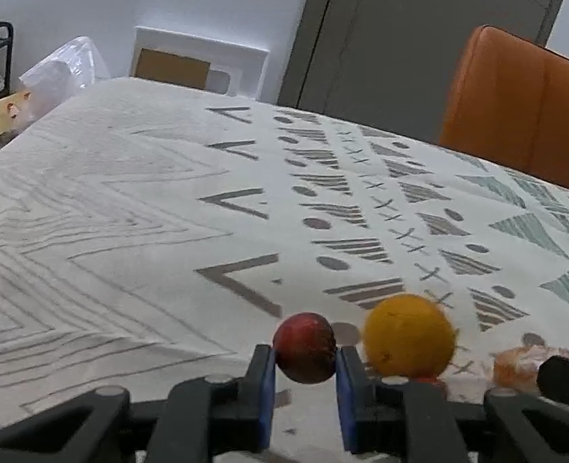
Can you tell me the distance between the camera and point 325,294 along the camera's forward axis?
0.25 metres

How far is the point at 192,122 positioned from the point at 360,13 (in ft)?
4.37

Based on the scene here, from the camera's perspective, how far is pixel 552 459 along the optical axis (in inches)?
2.50

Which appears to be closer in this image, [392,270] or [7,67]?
[392,270]

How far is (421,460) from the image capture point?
0.229 feet

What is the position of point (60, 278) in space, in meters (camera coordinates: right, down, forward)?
(-0.104, 0.021, 0.215)

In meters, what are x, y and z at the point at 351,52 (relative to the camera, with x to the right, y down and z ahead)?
(0.223, -0.607, 1.613)

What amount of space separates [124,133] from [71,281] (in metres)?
0.18

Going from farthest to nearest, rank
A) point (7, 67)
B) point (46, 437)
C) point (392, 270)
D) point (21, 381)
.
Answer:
1. point (7, 67)
2. point (392, 270)
3. point (21, 381)
4. point (46, 437)

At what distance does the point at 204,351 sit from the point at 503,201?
348mm

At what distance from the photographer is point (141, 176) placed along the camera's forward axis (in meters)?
0.32

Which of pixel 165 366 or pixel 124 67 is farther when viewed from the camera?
pixel 124 67

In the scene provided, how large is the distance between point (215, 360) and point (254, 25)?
154.6 centimetres

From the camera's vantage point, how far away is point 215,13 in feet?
5.03

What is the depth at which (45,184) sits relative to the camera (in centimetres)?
27.7

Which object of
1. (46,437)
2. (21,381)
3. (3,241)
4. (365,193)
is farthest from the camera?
(365,193)

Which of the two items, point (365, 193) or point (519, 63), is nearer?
point (365, 193)

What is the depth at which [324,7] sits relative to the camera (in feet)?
5.03

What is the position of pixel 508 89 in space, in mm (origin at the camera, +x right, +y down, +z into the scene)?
(364, -235, 742)

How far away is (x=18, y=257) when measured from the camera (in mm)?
218

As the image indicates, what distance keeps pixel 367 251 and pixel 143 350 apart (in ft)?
0.51

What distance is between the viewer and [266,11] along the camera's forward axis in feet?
5.04

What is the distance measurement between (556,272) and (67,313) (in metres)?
0.34
